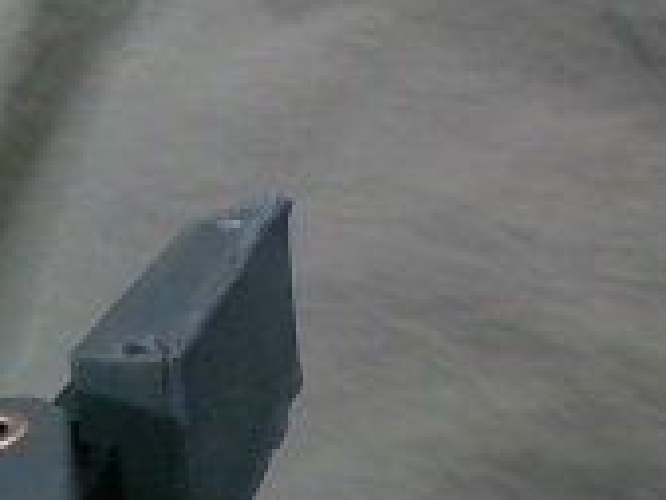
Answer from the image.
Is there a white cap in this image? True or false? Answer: false
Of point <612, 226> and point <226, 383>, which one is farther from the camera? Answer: point <612, 226>
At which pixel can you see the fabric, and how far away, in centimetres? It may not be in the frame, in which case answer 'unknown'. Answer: <498, 45>, 19.5 centimetres
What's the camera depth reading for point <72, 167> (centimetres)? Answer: 20.6 centimetres
